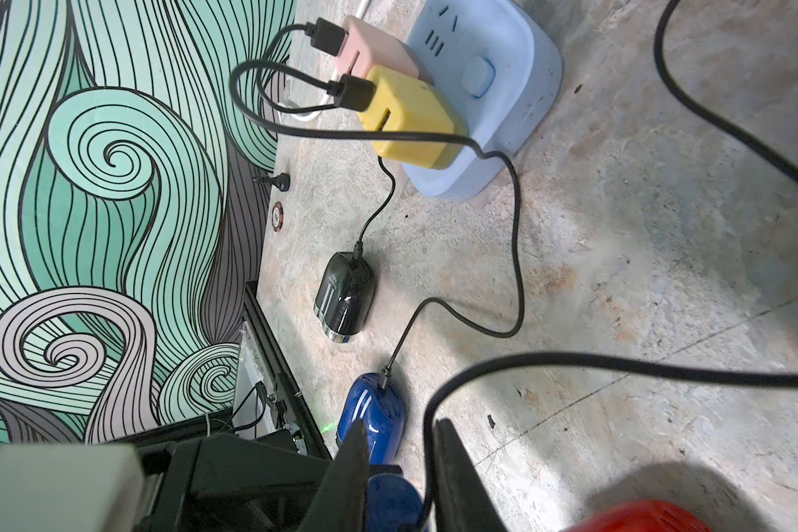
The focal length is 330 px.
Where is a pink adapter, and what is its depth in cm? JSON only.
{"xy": [369, 51], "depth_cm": 16.2}
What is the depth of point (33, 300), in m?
0.441
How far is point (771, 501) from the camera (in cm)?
10.8
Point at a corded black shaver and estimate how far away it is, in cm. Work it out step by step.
Pixel: (345, 299)
Opposite edges: (331, 340), (363, 243)
Apparent size = sqrt((363 - 331)^2 + (340 - 243)^2) = 102 px
Actual size: about 8.3 cm
Distance = focal length * actual size / apparent size = 330 * 8.3 / 102 = 26.9 cm
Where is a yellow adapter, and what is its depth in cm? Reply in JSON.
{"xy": [406, 118], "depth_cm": 15.0}
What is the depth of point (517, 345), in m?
0.178
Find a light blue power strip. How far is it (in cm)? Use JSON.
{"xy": [481, 83], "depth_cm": 16.2}
